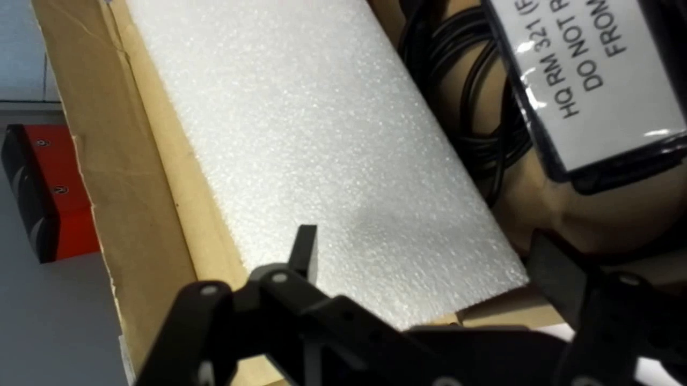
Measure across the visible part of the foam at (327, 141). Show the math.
Physical size ≈ 10.8 cm
Edge pixels: (218, 206), (416, 90)
Apparent size = √((416 - 218)² + (206 - 90)²) = 229 px
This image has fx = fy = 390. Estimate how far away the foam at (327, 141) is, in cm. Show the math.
Depth = focal length · physical size / apparent size = 390 · 10.8 / 229 = 18.4 cm
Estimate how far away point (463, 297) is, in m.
0.16
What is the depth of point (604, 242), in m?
0.17
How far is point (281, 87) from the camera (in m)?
0.19
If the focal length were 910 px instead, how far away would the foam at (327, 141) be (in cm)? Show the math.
Depth = focal length · physical size / apparent size = 910 · 10.8 / 229 = 42.9 cm
